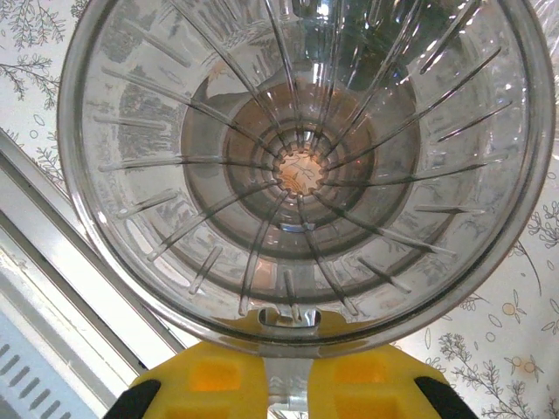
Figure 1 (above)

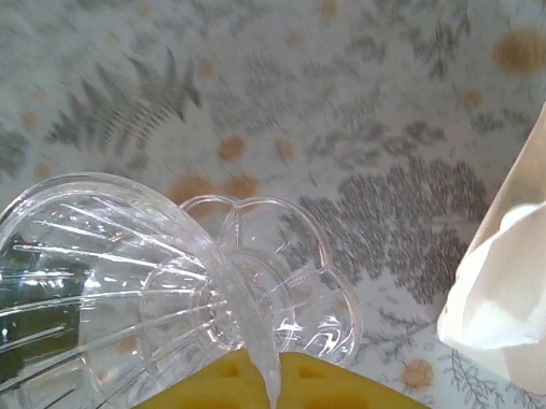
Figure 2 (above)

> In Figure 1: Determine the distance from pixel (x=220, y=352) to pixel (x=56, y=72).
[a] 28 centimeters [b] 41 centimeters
a
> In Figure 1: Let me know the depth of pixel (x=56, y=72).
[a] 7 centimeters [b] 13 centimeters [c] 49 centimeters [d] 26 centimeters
d
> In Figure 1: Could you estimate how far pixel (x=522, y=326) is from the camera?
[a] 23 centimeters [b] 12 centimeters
a
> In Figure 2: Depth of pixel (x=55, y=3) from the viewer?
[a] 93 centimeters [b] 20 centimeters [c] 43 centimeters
c
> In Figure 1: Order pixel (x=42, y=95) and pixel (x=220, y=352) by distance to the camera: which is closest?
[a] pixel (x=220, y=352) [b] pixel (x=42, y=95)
a
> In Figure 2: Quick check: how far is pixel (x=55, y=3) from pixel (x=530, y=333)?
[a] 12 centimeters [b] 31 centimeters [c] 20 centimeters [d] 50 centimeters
d
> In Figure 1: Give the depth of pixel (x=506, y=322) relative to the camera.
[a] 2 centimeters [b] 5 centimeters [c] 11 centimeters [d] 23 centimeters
d
